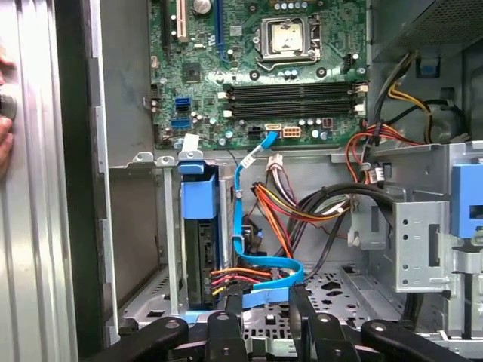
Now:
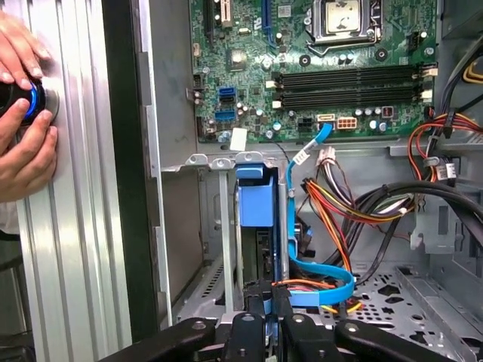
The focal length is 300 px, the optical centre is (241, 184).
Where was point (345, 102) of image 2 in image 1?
[290, 113]
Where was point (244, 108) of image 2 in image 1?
[198, 117]
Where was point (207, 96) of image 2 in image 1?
[164, 105]
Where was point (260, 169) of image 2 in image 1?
[201, 166]
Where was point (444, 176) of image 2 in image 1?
[375, 180]
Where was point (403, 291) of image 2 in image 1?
[343, 286]
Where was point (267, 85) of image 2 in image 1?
[219, 96]
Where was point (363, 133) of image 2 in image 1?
[307, 141]
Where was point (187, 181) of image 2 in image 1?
[142, 184]
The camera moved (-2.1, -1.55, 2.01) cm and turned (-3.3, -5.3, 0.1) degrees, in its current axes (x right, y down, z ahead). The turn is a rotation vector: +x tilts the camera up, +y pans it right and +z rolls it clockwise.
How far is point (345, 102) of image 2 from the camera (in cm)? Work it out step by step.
Same point in image 1: (290, 113)
Lens distortion: small
Without the rotation = (290, 113) rotated by (3.3, 5.3, -0.1) degrees = (320, 93)
Disparity in x = 320 - 345 = -25 px
Pixels from centre = 320 - 241 = 79 px
Depth = (focal length * move right - pixels from centre * move ahead) / disparity = (300 * (-2.1) - 79 * 2.01) / (-25) = (-630 - 158.79) / (-25) = -788.79 / (-25) = 31.6 cm
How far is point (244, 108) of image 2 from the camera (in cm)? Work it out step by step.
Same point in image 1: (198, 117)
Lens distortion: small
Without the rotation = (198, 117) rotated by (3.3, 5.3, -0.1) degrees = (225, 99)
Disparity in x = 225 - 244 = -19 px
Pixels from centre = 225 - 241 = -16 px
Depth = (focal length * move right - pixels from centre * move ahead) / disparity = (300 * (-2.1) - (-16) * 2.01) / (-19) = (-630 - (-32.16)) / (-19) = -597.84 / (-19) = 31.5 cm
